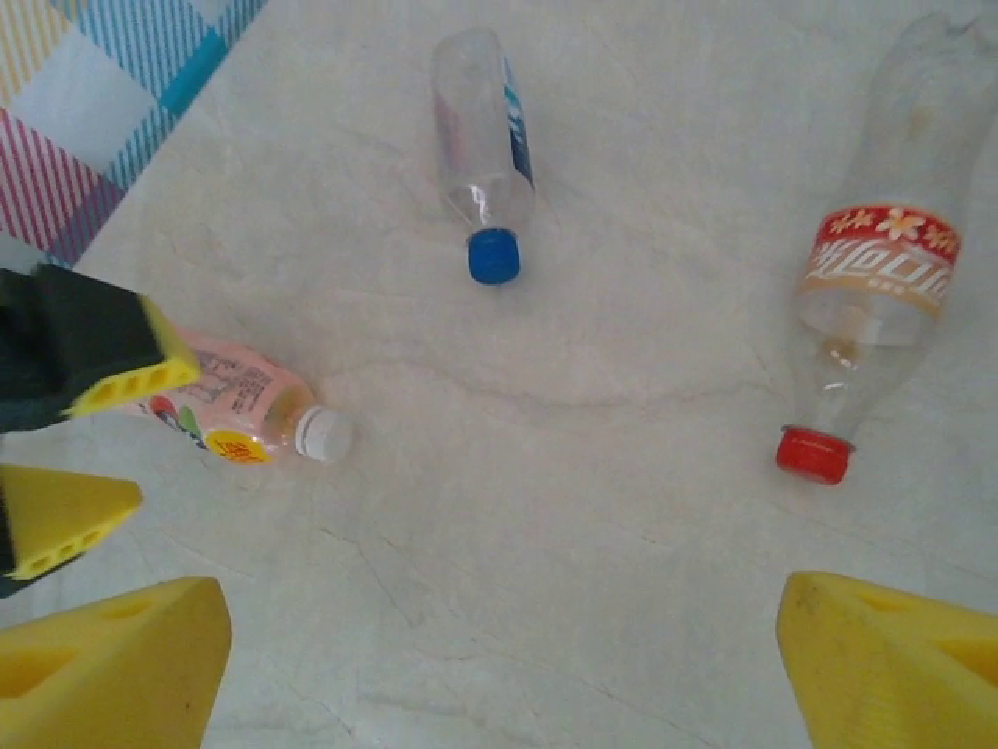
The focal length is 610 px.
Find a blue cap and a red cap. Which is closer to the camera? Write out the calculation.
Blue cap: at (493, 253), depth: about 35.8 cm
Red cap: at (816, 456), depth: about 27.6 cm
Compare the depths: 27.6 < 35.8
Closer: red cap
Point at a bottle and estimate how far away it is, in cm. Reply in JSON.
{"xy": [884, 253], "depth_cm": 27.4}
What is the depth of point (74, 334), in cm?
21.6
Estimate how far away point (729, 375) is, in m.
0.339
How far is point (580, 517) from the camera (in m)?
0.340
